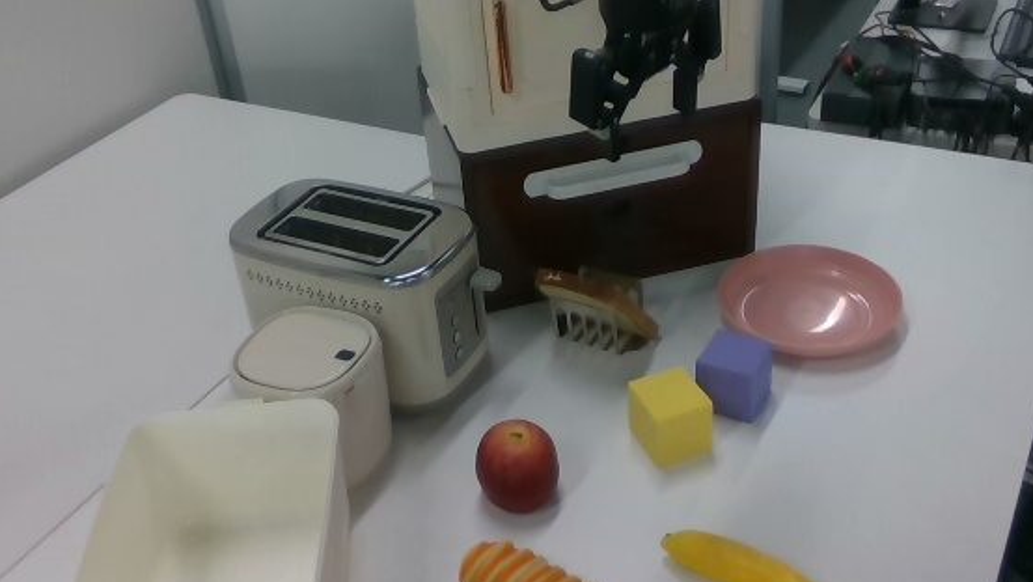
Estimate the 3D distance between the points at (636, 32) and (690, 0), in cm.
4.7
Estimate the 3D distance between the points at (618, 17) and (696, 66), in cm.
11.2
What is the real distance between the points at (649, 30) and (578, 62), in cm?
5.8
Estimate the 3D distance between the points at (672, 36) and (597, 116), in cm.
8.8
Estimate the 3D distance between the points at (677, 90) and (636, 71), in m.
0.097
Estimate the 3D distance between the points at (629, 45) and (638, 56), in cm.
1.7
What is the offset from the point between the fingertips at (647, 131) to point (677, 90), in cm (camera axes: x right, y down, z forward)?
2.7, -3.6, 1.4
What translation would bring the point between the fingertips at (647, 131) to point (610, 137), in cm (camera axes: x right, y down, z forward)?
-3.5, 0.8, -4.2
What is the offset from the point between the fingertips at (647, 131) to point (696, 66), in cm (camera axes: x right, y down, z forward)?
3.8, -5.2, -1.7
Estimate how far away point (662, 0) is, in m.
0.836
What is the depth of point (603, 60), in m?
0.854
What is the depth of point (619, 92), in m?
0.889
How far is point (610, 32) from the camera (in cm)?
87.0
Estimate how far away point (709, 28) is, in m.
0.927
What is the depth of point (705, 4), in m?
0.912
